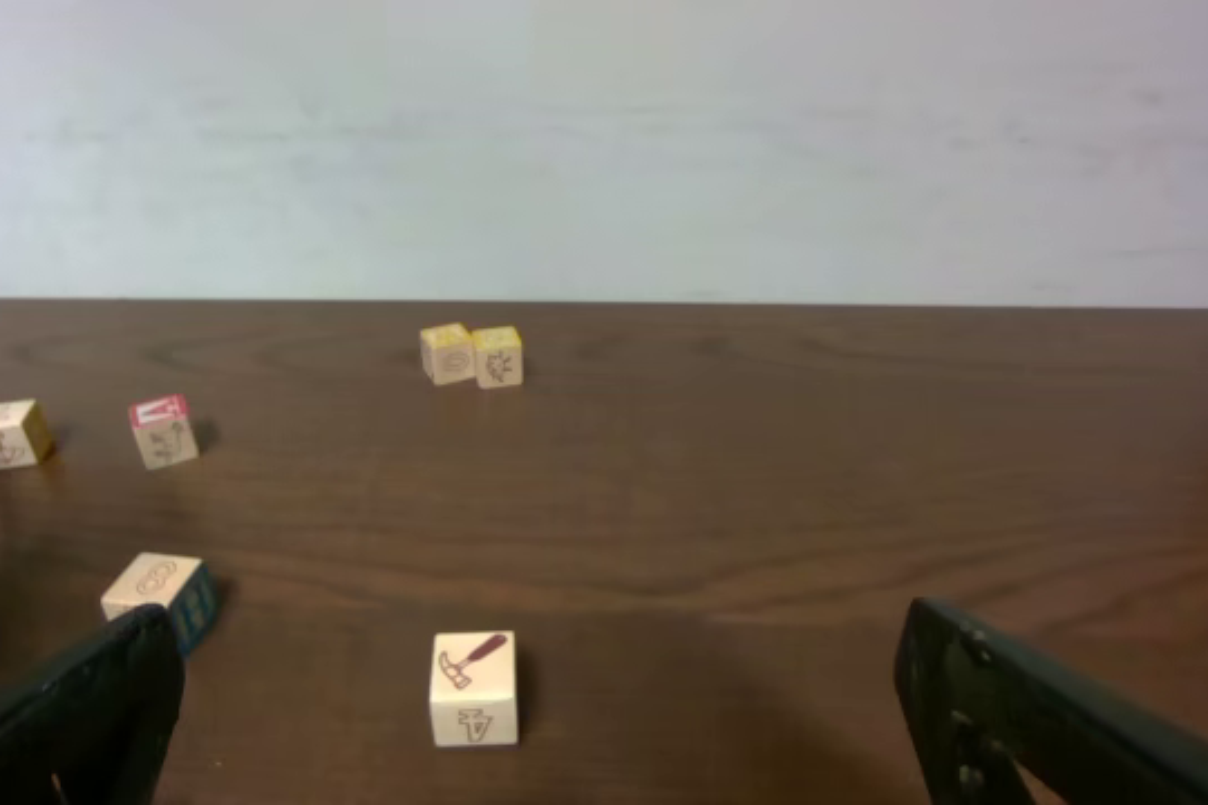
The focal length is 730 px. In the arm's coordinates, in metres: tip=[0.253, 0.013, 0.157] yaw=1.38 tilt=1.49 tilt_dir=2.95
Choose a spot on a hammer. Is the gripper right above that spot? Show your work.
Hammer: pixel (475, 687)
Spot straight below the gripper: below the picture
Error right in the picture ≈ -0.023 m
Error up in the picture ≈ 0.105 m
Picture right, in the arm's axes = (cos(yaw), sin(yaw)) = (cos(1.38), sin(1.38)) = (0.190, 0.982)
Picture up, in the arm's axes = (-sin(yaw), cos(yaw)) = (-0.982, 0.190)
Move = error right × picture right + error up × picture up = -0.023 × (0.190, 0.982) + 0.105 × (-0.982, 0.190) = (-0.107, -0.003) m
New position = tip + move = (0.253, 0.013) + (-0.107, -0.003) = (0.146, 0.010) m
Distance to move = √((-0.107)² + (-0.003)²) = 0.107 m
Lined up (within 0.02 m)? 0.107 ≥ 0.02, so no
